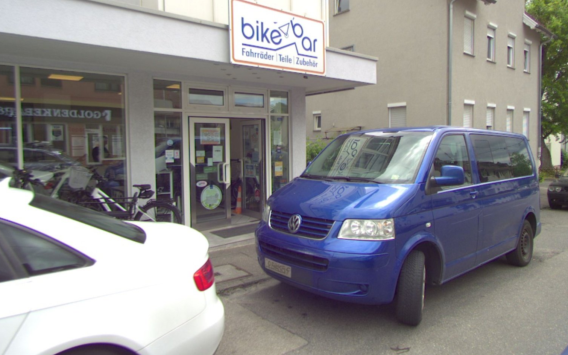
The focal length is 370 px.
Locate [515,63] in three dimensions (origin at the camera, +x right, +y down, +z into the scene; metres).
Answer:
(9.83, -4.66, 15.58)

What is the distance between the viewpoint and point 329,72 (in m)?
6.84

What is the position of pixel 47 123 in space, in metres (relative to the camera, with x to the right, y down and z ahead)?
(-6.37, -1.41, 10.02)

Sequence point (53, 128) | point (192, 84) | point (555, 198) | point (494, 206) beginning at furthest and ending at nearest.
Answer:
point (555, 198) → point (53, 128) → point (192, 84) → point (494, 206)

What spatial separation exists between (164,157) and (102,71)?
1.66m

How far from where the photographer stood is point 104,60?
5.44 meters

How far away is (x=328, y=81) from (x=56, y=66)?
4911 millimetres

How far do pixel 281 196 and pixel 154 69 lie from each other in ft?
11.5

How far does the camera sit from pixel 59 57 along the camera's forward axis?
5.17m

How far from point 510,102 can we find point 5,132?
2333 cm

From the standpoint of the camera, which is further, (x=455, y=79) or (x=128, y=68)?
(x=455, y=79)

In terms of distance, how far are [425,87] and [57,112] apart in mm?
11309

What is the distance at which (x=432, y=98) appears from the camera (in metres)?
12.3

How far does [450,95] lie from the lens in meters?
12.0

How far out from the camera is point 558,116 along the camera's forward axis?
27.5 meters

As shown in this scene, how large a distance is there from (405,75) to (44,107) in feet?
37.0

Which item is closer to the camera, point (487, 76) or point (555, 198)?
point (555, 198)

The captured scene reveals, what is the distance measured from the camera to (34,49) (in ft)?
15.3

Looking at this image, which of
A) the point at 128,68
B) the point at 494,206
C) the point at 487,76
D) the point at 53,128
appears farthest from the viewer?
the point at 487,76

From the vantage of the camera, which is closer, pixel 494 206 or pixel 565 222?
pixel 494 206

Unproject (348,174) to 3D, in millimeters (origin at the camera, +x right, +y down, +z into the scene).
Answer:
(706, -33, 4061)

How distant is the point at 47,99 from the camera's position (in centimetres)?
997

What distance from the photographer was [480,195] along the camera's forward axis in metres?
4.32
